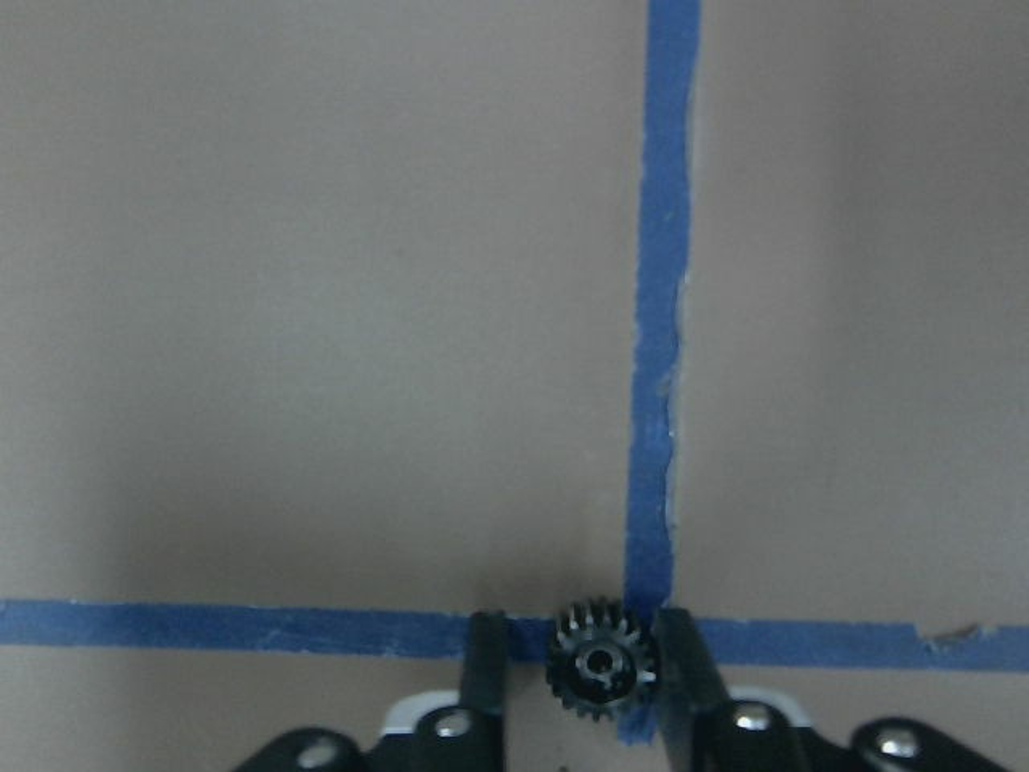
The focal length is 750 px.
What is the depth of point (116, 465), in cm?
15.4
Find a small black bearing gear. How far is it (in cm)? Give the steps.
Location: (602, 663)
Endpoints: (592, 600), (608, 716)
Span in the image = sqrt((608 - 592)^2 + (716 - 600)^2) = 117 px
True span: about 2.2 cm
Depth = focal length * true span / span in the image = 750 * 2.2 / 117 = 14.1 cm
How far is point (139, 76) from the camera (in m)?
0.146
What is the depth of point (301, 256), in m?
0.148
